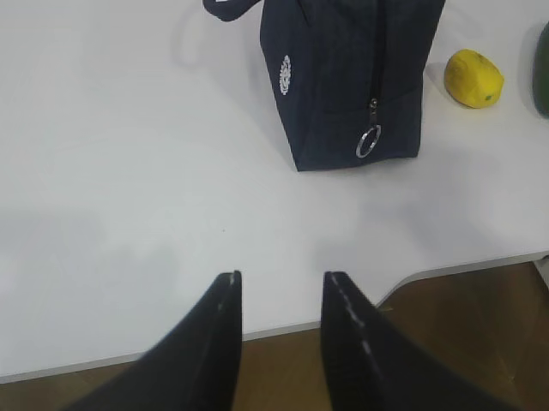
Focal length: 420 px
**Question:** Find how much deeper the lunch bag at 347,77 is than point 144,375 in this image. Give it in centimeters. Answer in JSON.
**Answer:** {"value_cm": 24.0}

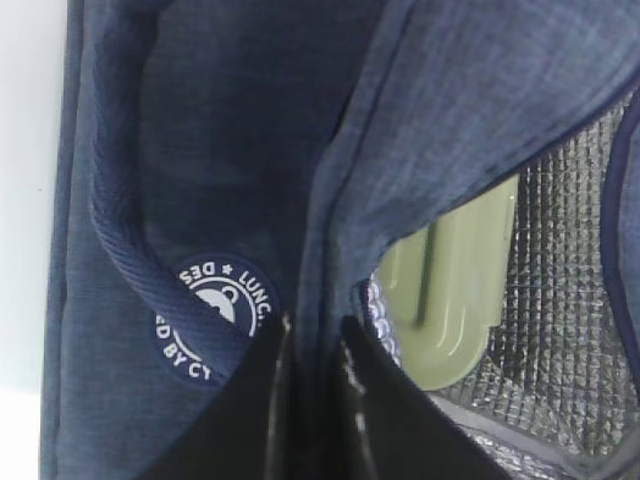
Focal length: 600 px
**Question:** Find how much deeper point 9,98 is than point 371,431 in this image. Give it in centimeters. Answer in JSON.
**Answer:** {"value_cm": 13.9}

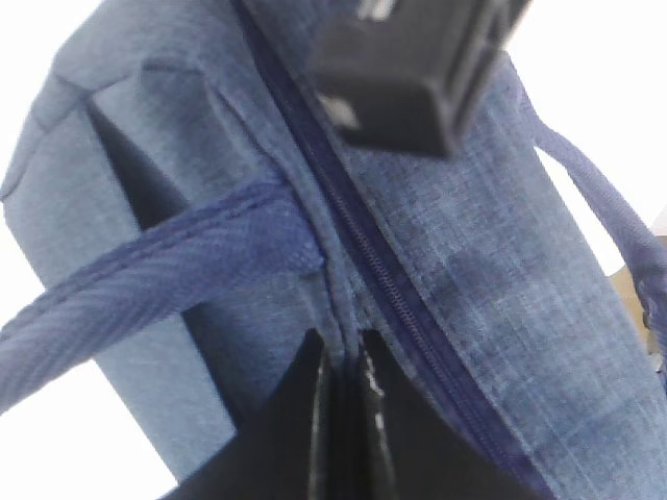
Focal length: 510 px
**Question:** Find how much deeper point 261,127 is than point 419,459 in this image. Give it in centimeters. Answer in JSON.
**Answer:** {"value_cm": 3.2}

